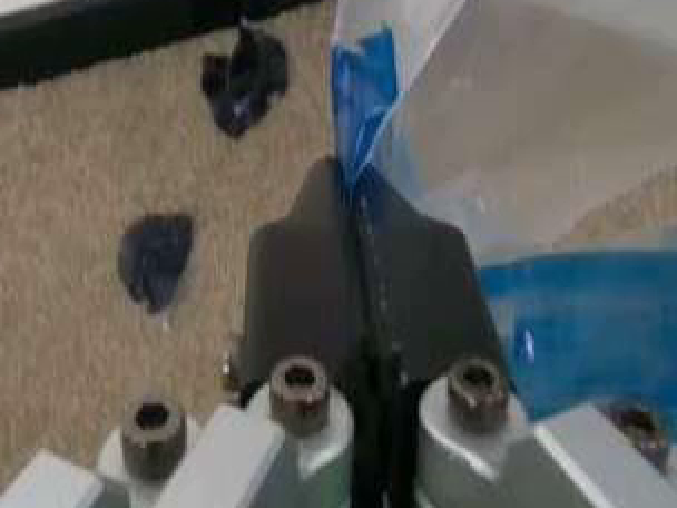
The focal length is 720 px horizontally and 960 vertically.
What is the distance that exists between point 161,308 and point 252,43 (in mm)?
185

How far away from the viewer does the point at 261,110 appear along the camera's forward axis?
54.2 centimetres

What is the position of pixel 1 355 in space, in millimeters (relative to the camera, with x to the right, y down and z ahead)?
(-211, 48, 437)

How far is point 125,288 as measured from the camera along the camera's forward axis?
0.469 m

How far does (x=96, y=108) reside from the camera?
521 millimetres

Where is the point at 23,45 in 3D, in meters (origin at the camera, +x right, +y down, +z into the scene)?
(-0.228, -0.113, 0.499)

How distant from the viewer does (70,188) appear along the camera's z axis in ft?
1.615

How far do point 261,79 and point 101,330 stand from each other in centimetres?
19.3

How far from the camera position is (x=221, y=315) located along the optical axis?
47.0cm

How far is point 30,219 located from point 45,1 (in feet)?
0.386

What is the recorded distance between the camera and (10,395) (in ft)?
1.406

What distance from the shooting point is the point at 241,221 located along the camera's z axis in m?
0.500

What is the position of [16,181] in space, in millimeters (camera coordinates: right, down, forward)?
(-226, -38, 489)

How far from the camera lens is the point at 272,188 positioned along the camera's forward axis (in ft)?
1.693

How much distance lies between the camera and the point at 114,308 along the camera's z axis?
0.462 m

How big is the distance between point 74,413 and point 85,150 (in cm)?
15.1
